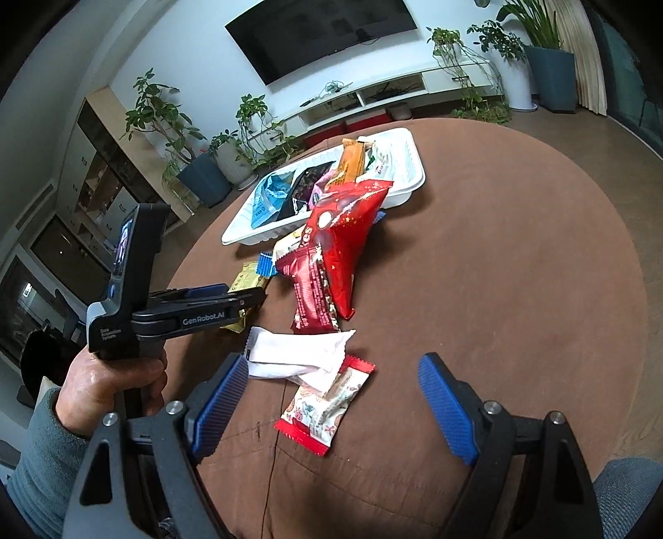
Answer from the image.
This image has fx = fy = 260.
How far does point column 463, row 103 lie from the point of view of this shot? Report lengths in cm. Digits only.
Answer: 142.6
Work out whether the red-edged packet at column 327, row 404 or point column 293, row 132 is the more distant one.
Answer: point column 293, row 132
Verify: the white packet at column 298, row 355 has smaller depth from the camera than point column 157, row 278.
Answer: yes
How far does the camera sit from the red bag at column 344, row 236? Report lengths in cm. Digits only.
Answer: 19.4
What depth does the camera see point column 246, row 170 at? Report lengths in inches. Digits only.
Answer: 90.6
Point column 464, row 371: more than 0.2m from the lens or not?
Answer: no
